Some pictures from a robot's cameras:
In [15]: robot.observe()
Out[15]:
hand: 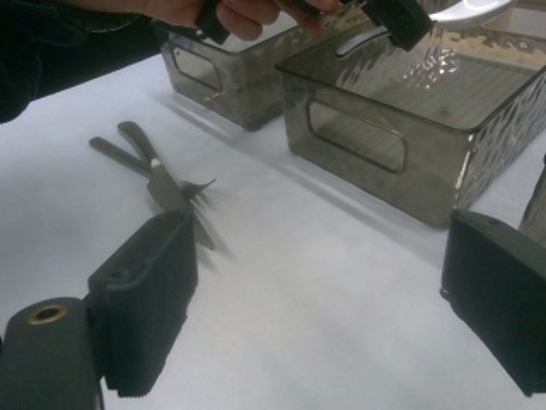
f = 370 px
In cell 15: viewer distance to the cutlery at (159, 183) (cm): 29.0
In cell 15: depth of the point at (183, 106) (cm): 40.7
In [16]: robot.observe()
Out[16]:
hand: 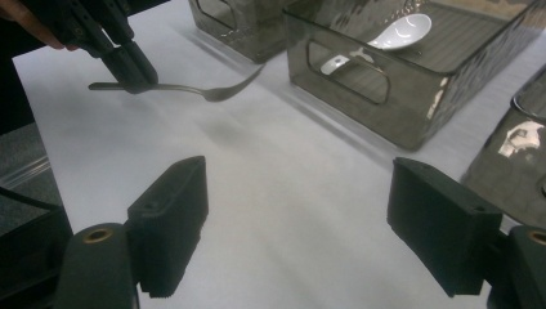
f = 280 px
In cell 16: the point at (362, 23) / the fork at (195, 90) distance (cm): 21.4
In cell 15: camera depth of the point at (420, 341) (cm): 18.8
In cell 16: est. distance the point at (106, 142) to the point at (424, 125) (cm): 28.3
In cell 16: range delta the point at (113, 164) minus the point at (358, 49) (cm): 5.2
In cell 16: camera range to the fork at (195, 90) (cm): 28.6
